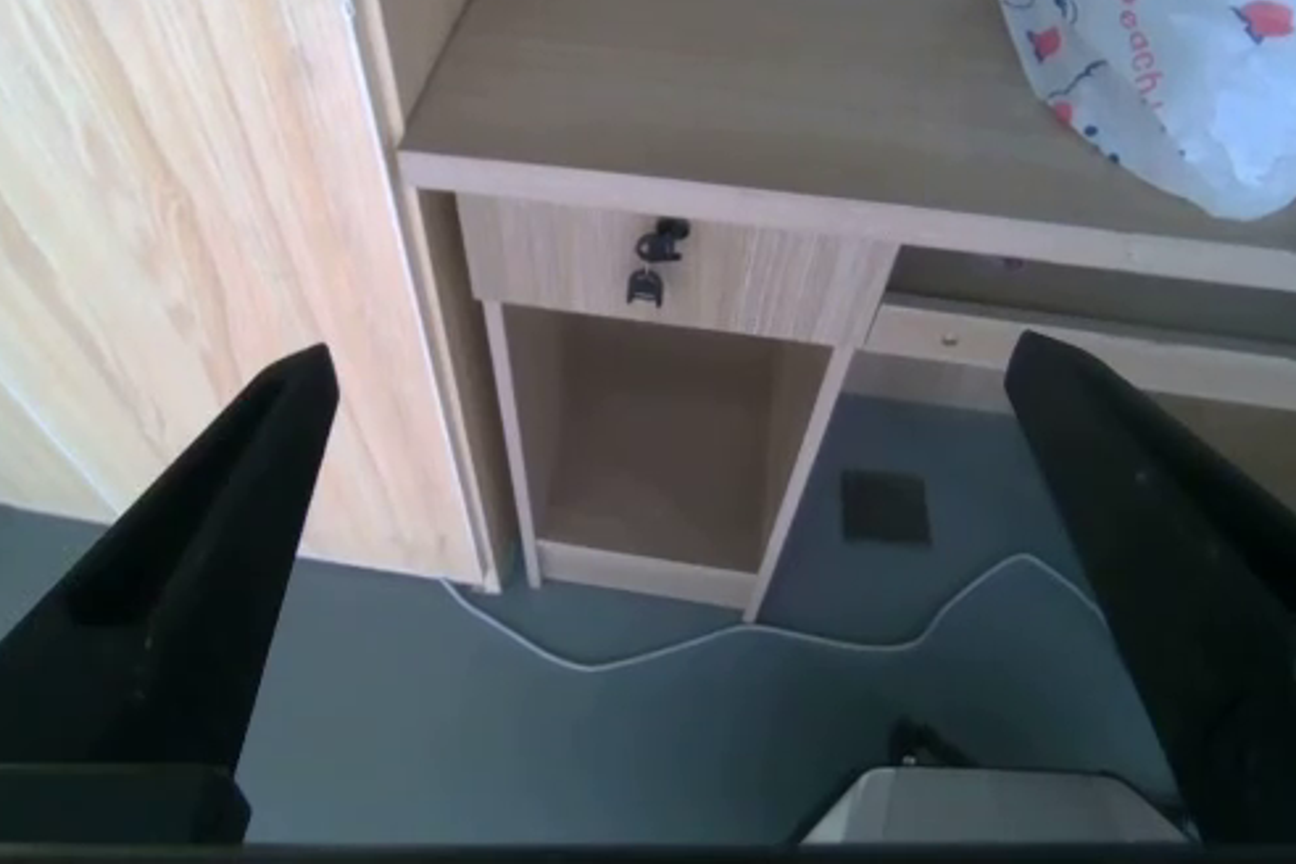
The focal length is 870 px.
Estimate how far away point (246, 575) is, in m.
0.101
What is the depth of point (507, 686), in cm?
106.3
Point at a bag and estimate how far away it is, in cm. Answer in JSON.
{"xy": [1205, 59], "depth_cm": 47.7}
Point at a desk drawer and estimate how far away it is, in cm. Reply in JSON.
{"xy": [765, 283], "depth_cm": 62.0}
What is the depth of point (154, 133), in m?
0.565
